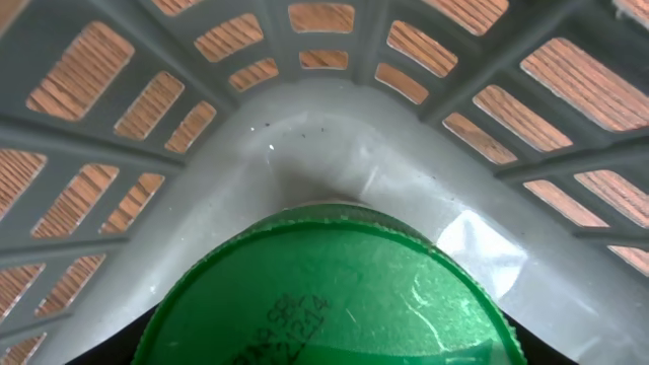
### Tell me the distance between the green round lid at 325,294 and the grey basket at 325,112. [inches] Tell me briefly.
roughly 3.8 in

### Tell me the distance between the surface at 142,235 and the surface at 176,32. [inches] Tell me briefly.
roughly 3.3 in

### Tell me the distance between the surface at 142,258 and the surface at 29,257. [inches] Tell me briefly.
roughly 1.8 in

